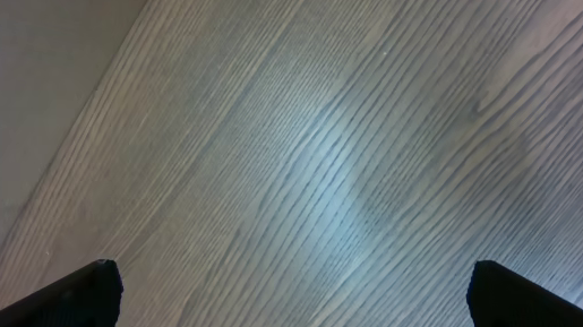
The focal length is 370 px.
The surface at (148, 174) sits 0.438 m from the camera.
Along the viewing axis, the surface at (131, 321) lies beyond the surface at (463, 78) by 0.103 m.
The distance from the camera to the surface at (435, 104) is 0.355 m.
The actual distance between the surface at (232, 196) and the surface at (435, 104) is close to 0.233 m.
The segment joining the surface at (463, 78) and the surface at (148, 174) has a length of 0.359 m.
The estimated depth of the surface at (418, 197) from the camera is 0.362 m.
